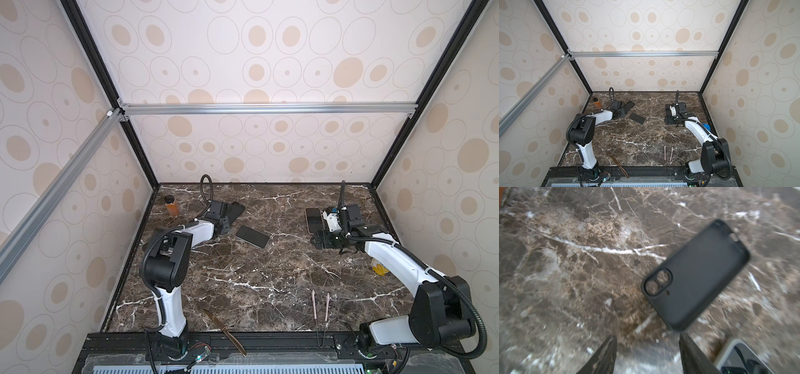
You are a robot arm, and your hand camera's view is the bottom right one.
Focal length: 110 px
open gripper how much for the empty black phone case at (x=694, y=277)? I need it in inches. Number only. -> 2.9
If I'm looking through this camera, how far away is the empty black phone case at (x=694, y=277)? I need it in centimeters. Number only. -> 13.6
